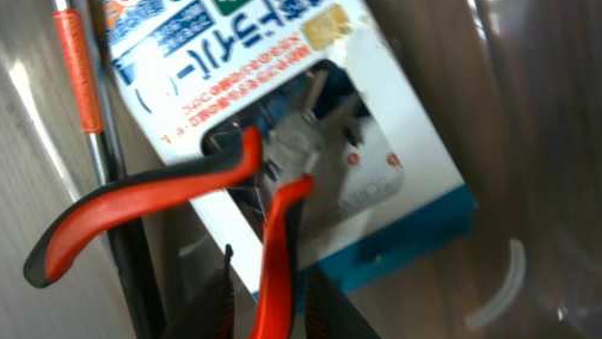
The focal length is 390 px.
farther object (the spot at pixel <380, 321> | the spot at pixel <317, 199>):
the spot at pixel <380, 321>
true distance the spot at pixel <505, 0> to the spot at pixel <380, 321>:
5.0 inches
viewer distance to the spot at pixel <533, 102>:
5.6 inches
